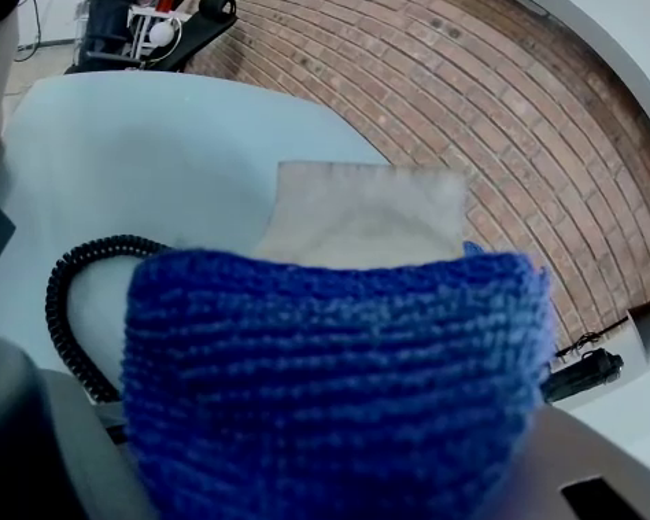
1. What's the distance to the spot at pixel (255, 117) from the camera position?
32.3 centimeters
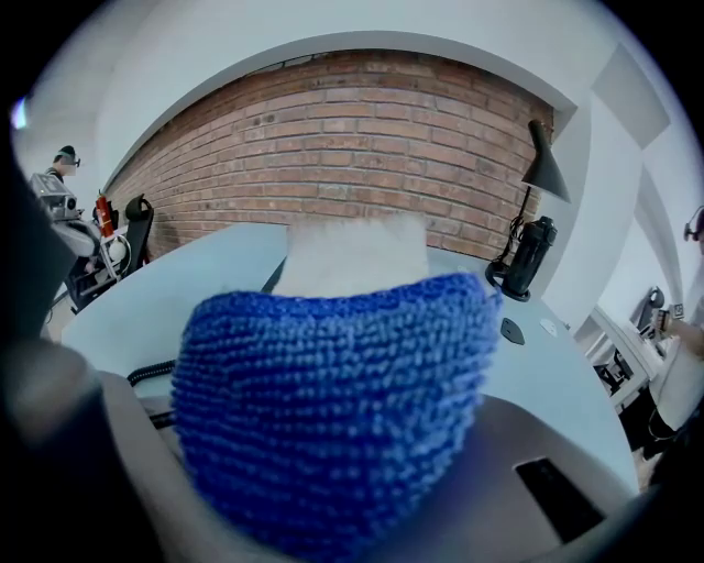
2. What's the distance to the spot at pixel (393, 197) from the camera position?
52.7 centimeters
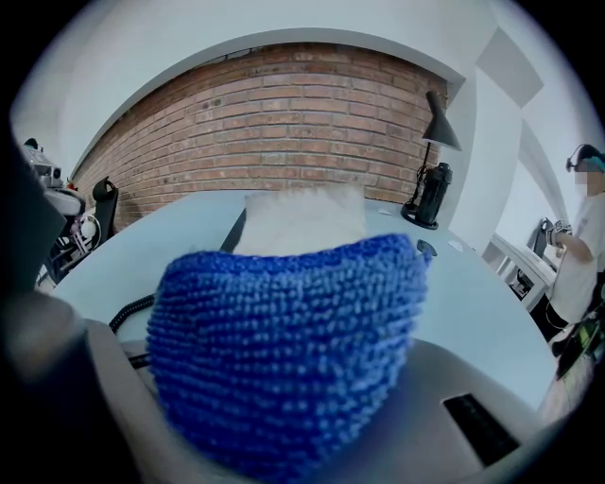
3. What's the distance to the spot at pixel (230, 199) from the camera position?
51.5 centimeters
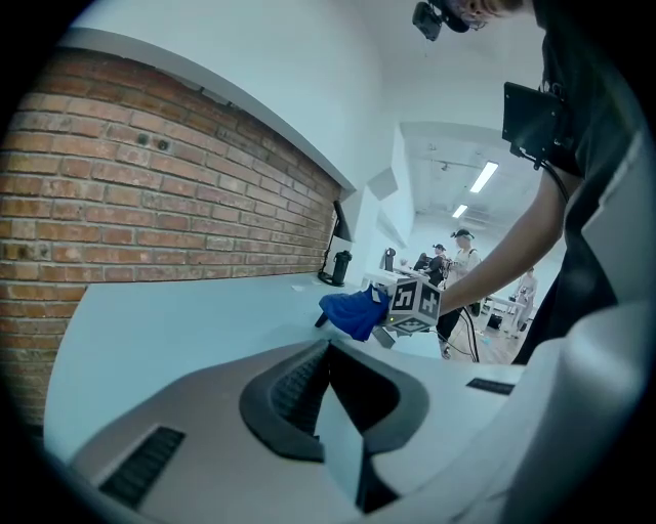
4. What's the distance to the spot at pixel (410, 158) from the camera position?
274.9 centimeters
